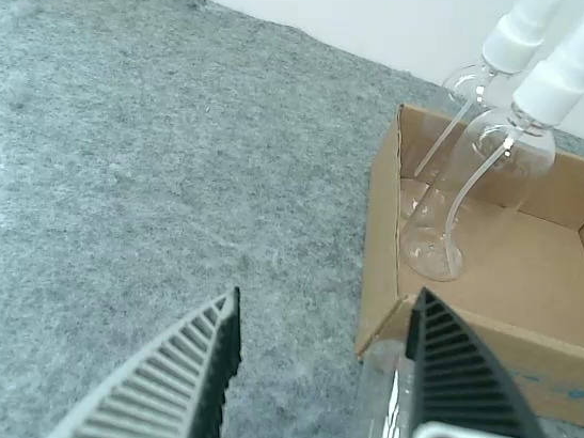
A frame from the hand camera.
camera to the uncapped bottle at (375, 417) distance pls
Maybe 18.0 centimetres.

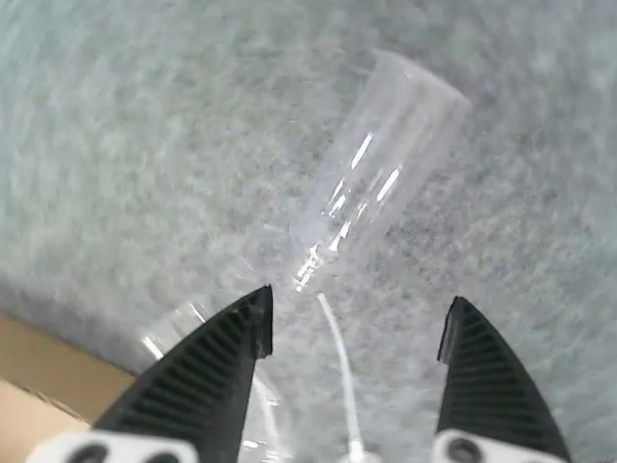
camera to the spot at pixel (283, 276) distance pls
Maybe 24.5 centimetres.

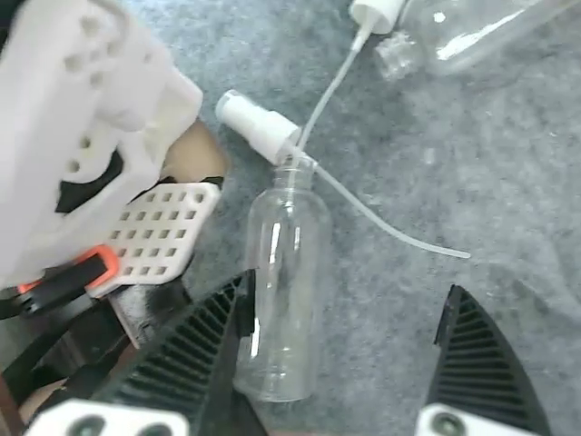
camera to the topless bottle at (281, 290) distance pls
Maybe 21.4 centimetres.

